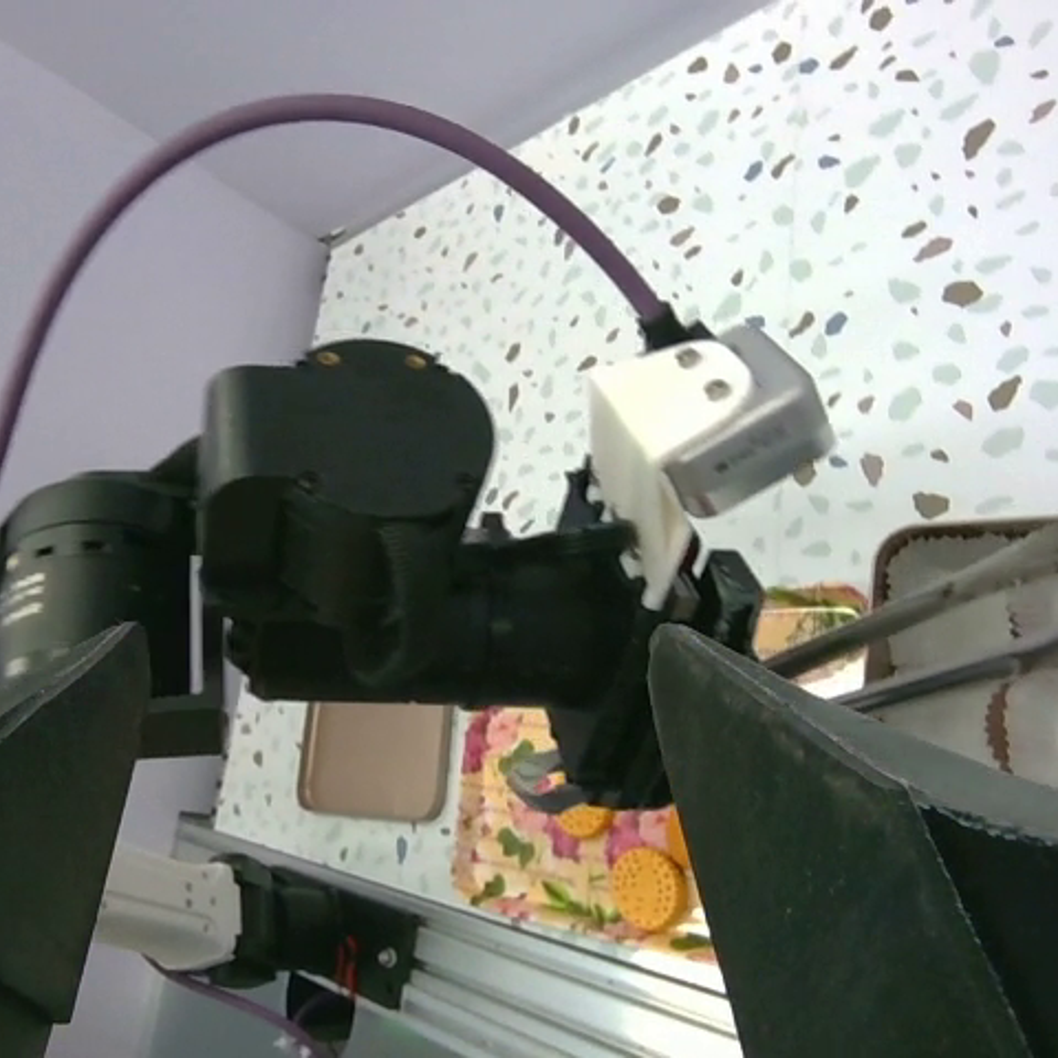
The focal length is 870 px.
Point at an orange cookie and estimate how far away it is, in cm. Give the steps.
Location: (649, 882)
Opposite edges: (649, 849), (649, 931)
Size in the image = 931 - 849 = 82 px
Actual size: about 4.6 cm
Depth = focal length * actual size / size in the image = 870 * 4.6 / 82 = 48.8 cm
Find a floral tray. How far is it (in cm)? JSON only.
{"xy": [516, 865], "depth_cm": 60.7}
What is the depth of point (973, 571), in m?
0.424
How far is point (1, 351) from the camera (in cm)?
86.7
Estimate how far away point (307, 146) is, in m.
0.974
